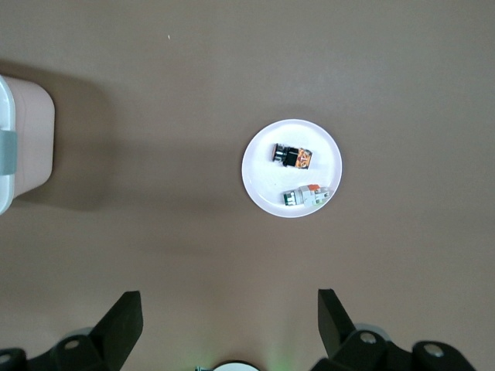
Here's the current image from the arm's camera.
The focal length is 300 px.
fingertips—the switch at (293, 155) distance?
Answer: 402 mm
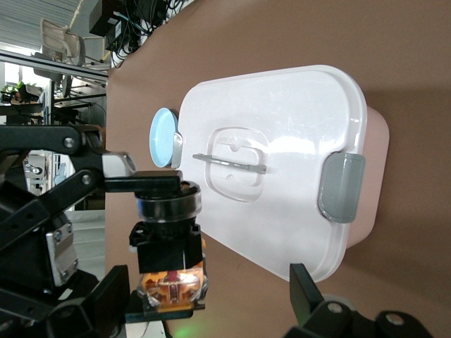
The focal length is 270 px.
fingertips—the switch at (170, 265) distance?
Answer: 36 mm
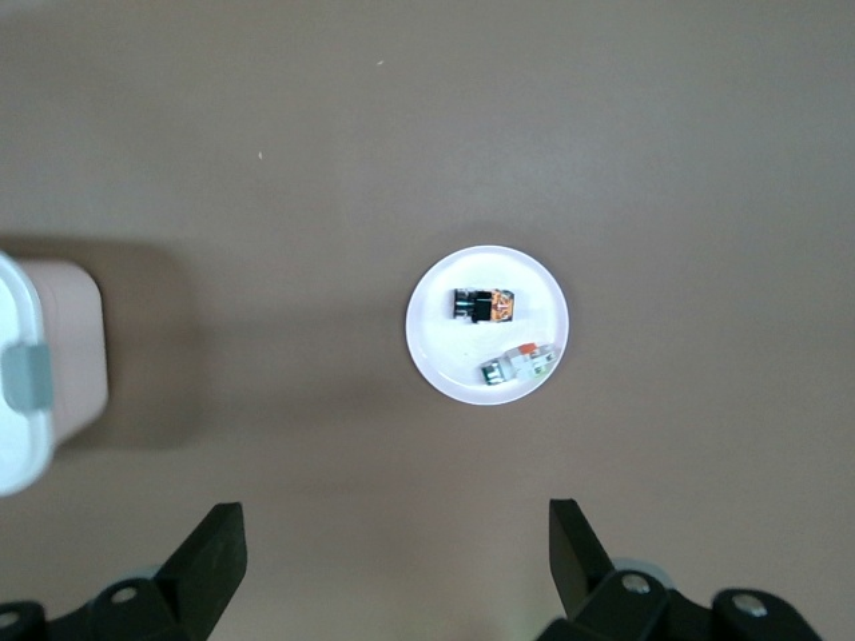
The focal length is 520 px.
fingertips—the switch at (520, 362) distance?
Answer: 434 mm
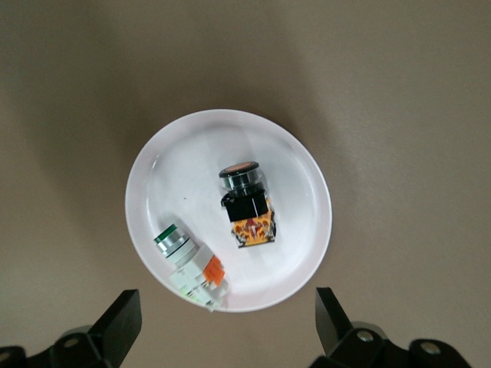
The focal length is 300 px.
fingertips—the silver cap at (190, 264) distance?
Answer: 104 mm
